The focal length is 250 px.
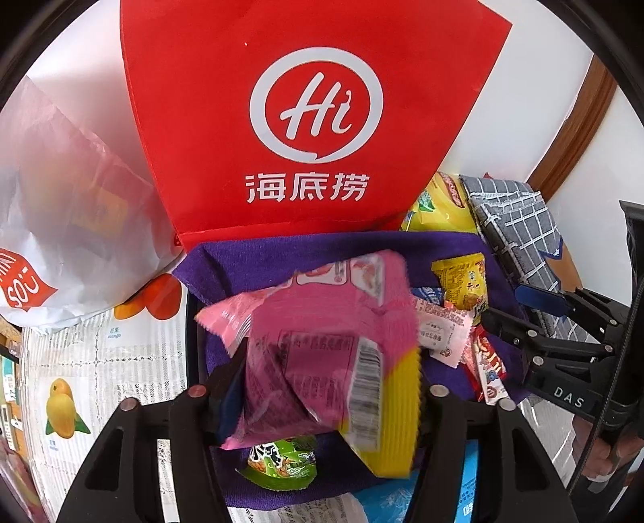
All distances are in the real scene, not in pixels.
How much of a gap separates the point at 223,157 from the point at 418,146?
0.141m

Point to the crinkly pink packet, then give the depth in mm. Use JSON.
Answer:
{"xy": [314, 342], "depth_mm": 87}

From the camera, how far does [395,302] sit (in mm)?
99

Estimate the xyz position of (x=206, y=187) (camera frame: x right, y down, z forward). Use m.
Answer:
(-0.080, -0.066, 0.155)

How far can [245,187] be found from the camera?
166 millimetres

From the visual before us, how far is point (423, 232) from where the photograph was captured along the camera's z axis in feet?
0.825

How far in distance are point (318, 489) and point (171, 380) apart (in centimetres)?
14.3

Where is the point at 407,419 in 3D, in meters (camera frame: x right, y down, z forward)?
(0.029, 0.045, 0.067)

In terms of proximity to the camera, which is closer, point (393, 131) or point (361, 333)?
point (361, 333)

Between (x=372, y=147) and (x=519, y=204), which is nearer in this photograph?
(x=372, y=147)

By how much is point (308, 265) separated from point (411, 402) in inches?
7.05

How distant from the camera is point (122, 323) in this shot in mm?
181

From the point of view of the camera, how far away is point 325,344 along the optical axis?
0.086m

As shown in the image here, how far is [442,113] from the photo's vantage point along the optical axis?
0.423 feet

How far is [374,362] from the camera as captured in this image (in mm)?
82

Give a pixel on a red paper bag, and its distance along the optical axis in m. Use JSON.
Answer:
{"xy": [314, 121], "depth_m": 0.130}

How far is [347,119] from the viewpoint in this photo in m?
0.132

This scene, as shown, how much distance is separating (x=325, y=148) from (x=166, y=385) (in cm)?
22.2

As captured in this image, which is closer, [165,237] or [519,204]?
[165,237]
